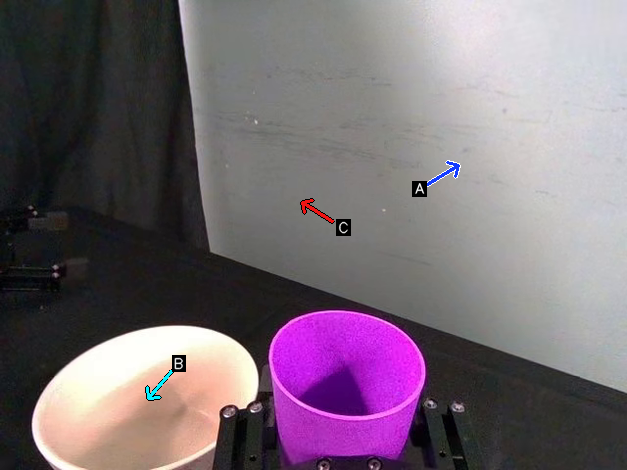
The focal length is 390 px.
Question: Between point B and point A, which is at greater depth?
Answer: Point A, it's more distant.

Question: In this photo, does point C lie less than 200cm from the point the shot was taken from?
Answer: Yep

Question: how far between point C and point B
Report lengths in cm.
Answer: Roughly 59.9cm in a straight line.

